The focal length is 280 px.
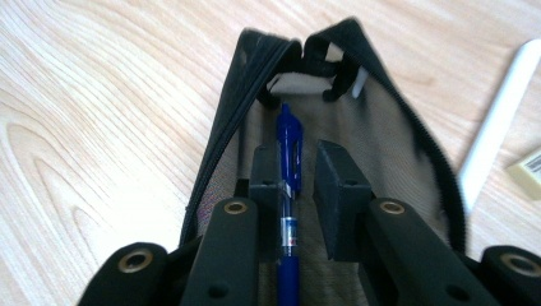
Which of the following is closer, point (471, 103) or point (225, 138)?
point (225, 138)

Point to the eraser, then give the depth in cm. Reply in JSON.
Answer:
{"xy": [530, 172], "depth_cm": 15.3}

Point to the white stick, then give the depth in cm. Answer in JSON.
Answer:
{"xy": [502, 121], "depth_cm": 16.7}

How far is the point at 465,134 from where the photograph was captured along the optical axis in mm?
176

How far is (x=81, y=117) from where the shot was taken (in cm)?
19.9

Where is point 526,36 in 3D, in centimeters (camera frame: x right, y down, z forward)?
(18.6, -8.5, 20.0)

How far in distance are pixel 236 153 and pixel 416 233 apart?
132mm

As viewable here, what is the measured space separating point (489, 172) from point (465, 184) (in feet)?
0.089

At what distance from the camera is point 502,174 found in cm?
16.5

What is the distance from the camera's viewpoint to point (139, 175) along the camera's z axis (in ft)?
0.591

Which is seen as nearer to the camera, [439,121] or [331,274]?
[331,274]

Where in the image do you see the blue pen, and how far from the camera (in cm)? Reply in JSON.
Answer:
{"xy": [290, 191], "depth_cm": 15.1}

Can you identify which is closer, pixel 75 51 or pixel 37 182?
pixel 37 182

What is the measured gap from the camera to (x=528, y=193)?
0.158m

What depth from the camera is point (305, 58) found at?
16.1cm

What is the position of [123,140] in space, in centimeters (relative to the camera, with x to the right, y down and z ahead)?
(-10.1, -0.8, 19.0)

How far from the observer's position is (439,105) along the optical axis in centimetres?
18.5

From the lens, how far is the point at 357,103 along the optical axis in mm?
188

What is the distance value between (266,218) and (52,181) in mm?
175

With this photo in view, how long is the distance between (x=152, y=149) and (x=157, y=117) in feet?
0.079
